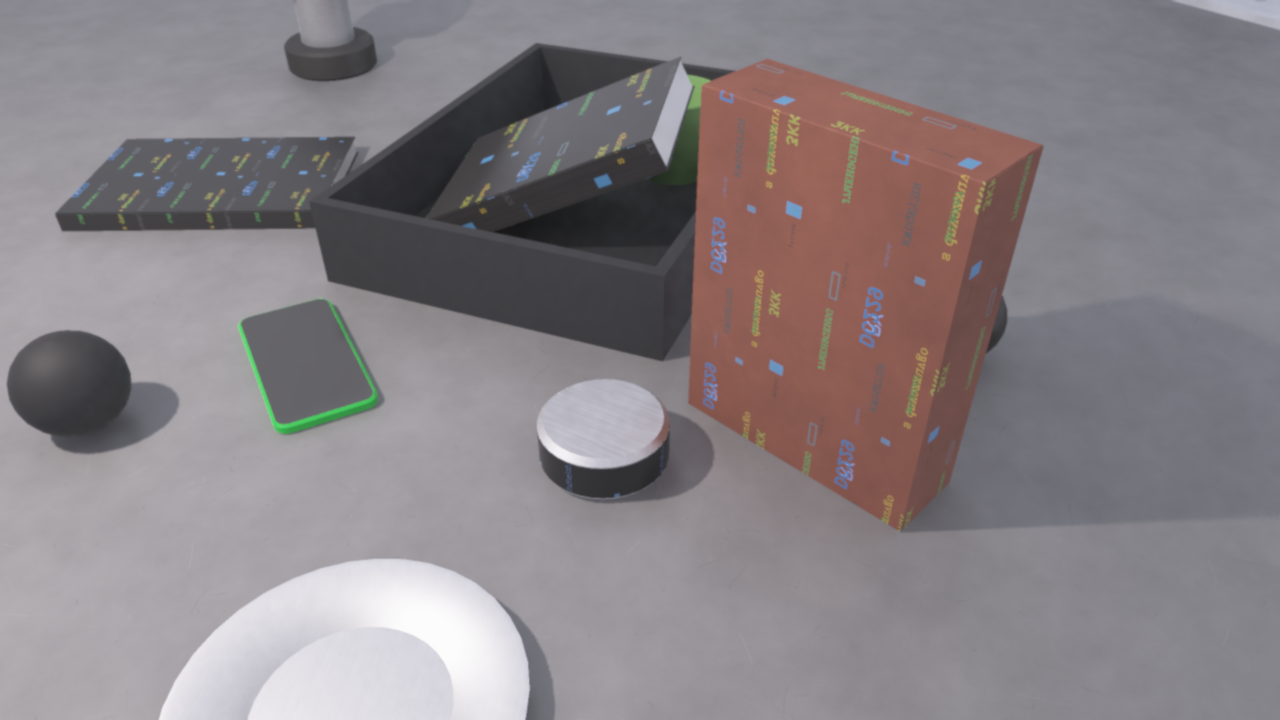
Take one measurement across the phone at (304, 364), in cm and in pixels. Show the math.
Actual size ≈ 7.1 cm
Edges: (257, 381), (353, 347)
Size in the image = sqrt((353 - 257)^2 + (381 - 347)^2) = 102 px
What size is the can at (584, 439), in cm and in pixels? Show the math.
Actual size ≈ 8.1 cm
Edges: (538, 439), (669, 439)
Size in the image = 669 - 538 = 131 px
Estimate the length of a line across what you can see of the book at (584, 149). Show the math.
Actual size ≈ 24.0 cm
Edges: (429, 212), (687, 108)
Size in the image = sqrt((687 - 429)^2 + (212 - 108)^2) = 278 px
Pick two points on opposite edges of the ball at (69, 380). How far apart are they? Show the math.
Actual size ≈ 6.8 cm
Edges: (69, 330), (69, 436)
Size in the image = 436 - 330 = 106 px
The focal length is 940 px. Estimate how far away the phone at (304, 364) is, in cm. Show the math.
Depth = focal length * actual size / size in the image = 940 * 7.1 / 102 = 65.4 cm
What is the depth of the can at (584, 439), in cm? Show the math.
Depth = focal length * actual size / size in the image = 940 * 8.1 / 131 = 58.1 cm
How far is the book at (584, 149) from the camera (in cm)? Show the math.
Depth = focal length * actual size / size in the image = 940 * 24.0 / 278 = 81.2 cm
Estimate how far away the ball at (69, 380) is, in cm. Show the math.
Depth = focal length * actual size / size in the image = 940 * 6.8 / 106 = 60.3 cm
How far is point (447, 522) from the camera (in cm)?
57.4
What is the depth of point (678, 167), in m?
0.911
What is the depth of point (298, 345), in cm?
70.5
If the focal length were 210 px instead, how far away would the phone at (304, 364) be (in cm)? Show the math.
Depth = focal length * actual size / size in the image = 210 * 7.1 / 102 = 14.6 cm
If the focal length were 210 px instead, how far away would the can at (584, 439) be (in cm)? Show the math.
Depth = focal length * actual size / size in the image = 210 * 8.1 / 131 = 13.0 cm
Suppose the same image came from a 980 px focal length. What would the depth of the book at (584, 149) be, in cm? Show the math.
Depth = focal length * actual size / size in the image = 980 * 24.0 / 278 = 84.6 cm
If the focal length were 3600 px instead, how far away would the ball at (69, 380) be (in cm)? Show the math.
Depth = focal length * actual size / size in the image = 3600 * 6.8 / 106 = 230.9 cm
